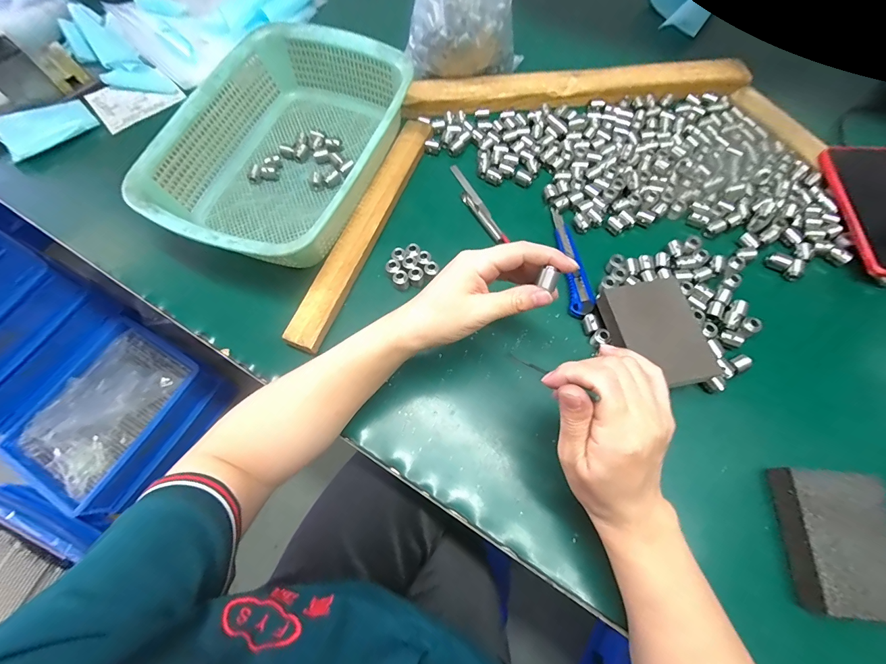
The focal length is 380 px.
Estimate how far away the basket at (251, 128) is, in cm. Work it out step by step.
Edge pixels: (335, 29), (209, 245)
True size ≈ 28.5 cm
Size in the image = √((335 - 209)² + (245 - 29)²) = 250 px
Depth = focal length · true size / size in the image = 380 · 28.5 / 250 = 43.3 cm
